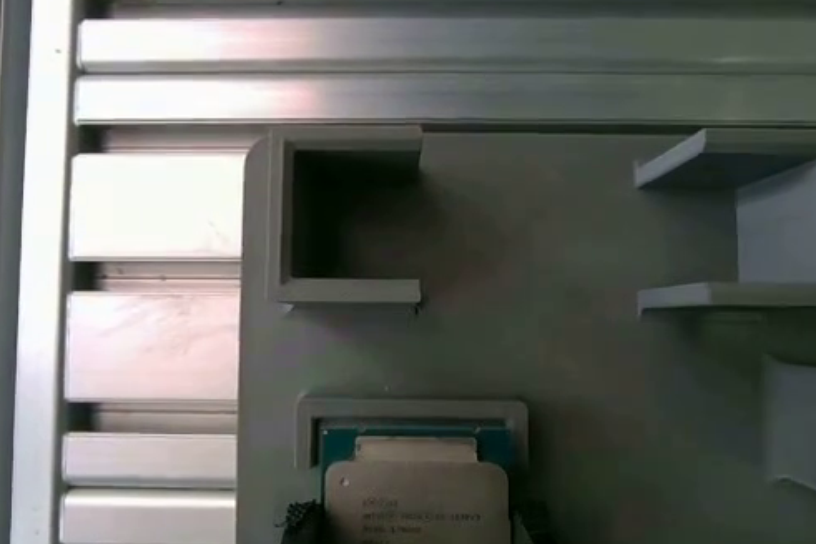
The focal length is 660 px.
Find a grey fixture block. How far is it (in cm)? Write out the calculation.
Pixel: (795, 182)
Opposite edges: (746, 129), (750, 306)
Size in pixels = √((750 − 746)² + (306 − 129)²) = 177 px
True size ≈ 3.8 cm
Distance from the camera = focal length × true size ÷ size in pixels = 660 × 3.8 ÷ 177 = 14.2 cm
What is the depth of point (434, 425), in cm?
16.3
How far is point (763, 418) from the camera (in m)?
0.174
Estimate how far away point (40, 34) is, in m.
0.193
